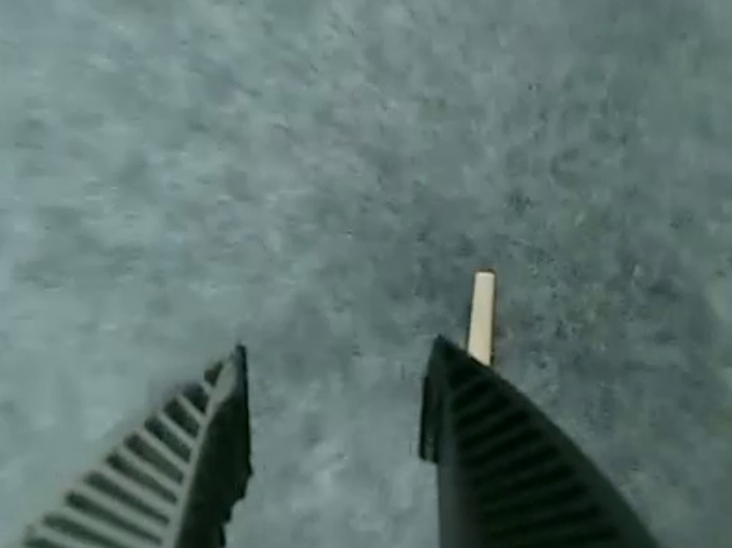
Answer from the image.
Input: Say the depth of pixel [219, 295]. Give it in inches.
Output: 7.8 in
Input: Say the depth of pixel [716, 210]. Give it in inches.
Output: 8.4 in
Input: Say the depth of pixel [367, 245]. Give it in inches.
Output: 8.0 in
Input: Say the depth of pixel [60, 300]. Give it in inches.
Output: 7.7 in
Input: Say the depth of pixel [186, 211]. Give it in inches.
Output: 7.8 in
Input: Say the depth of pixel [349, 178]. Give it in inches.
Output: 8.0 in
